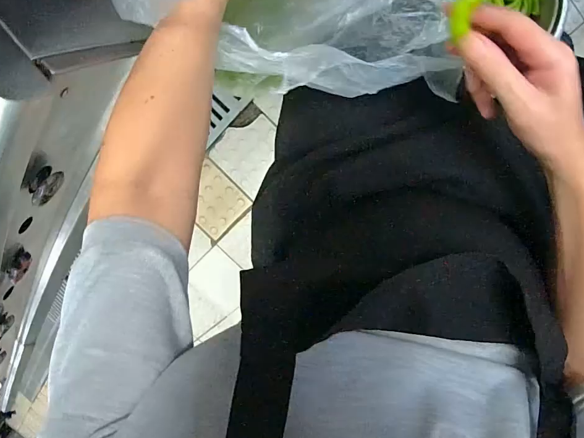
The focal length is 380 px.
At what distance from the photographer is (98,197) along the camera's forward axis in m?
0.242

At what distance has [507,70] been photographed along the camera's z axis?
202 millimetres

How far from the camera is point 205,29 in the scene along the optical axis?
0.296m

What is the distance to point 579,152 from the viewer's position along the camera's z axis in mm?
211

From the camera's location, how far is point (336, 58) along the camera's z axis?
0.298 m

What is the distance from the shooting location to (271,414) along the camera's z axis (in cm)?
15.1

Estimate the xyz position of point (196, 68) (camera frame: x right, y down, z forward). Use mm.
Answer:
(-79, -121, 286)

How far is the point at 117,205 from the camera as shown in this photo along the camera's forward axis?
24.0 centimetres

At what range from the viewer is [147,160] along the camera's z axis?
247 mm

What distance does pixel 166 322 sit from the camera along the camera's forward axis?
0.716 ft
